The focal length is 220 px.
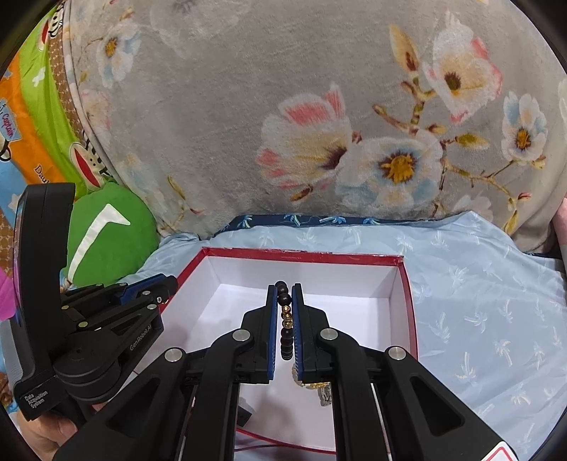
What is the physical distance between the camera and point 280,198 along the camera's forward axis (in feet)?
1.478

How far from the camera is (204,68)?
0.265 m

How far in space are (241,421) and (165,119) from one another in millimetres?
509

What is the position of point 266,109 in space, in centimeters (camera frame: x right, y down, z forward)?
(-3.0, -20.7, 31.2)

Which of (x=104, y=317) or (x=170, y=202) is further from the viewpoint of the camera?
(x=170, y=202)

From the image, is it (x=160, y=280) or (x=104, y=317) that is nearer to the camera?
(x=104, y=317)

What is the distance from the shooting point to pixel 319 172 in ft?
1.281

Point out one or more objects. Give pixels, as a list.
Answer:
- light blue sheet [496, 319]
- black bead bracelet [285, 330]

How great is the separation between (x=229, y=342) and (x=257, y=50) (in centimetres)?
35.8

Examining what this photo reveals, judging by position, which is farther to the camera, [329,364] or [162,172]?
[162,172]

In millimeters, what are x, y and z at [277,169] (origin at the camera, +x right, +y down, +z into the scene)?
(-14, -129, 399)

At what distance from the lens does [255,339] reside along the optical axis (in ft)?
0.254

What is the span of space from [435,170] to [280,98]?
305mm

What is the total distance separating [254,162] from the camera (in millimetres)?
394

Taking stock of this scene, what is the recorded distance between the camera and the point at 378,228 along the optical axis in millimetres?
396

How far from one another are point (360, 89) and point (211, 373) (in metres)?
0.364

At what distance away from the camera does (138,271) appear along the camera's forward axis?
50.7 centimetres

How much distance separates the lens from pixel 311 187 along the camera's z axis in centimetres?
41.8
